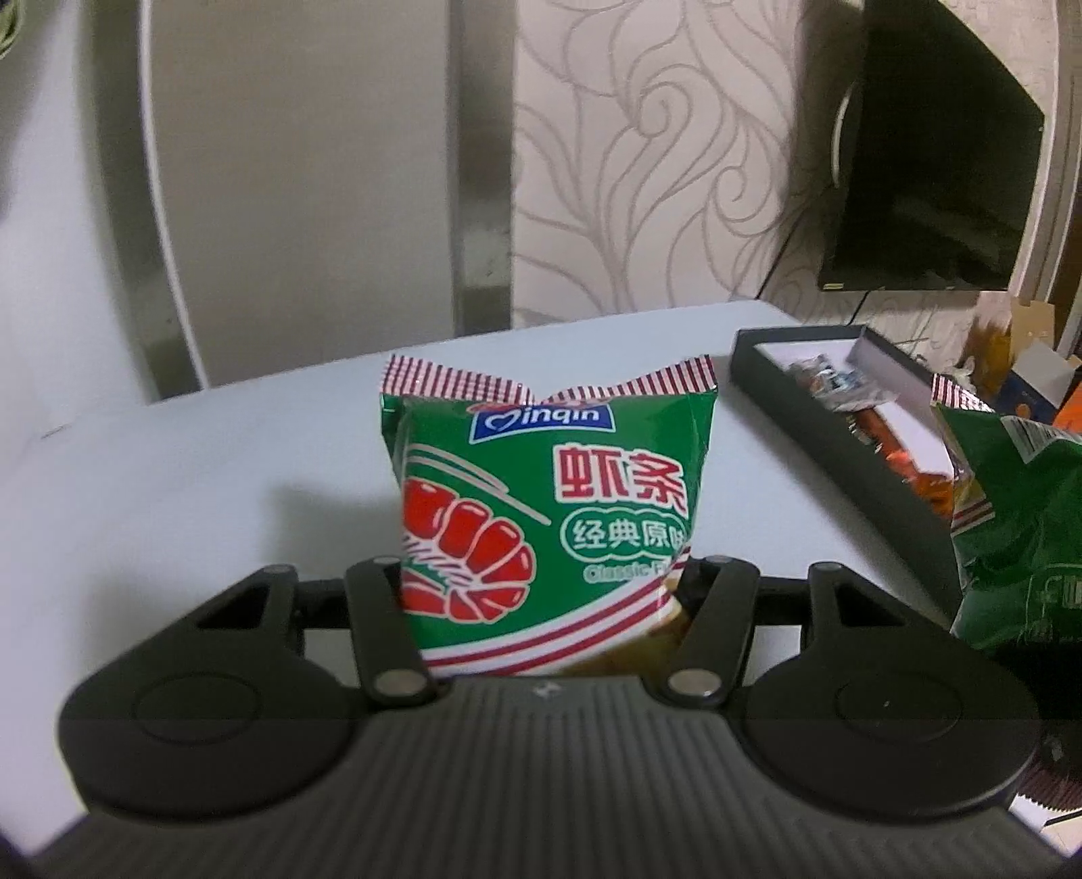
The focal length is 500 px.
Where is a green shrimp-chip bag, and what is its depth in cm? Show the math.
Position in the image: (547, 515)
Edges: (402, 517), (695, 516)
Apparent size = sqrt((695 - 402)^2 + (517 - 516)^2) = 293 px
Actual size ≈ 5.9 cm
Distance from the camera = focal length * actual size / apparent size = 500 * 5.9 / 293 = 10.1 cm
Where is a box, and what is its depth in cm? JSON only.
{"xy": [812, 399], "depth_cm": 30.4}
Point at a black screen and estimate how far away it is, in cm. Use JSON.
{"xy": [933, 156], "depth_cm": 56.1}
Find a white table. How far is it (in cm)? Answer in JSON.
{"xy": [204, 474], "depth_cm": 27.8}
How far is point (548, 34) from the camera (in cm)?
40.7
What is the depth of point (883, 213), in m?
0.594
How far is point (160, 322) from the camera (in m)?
0.377
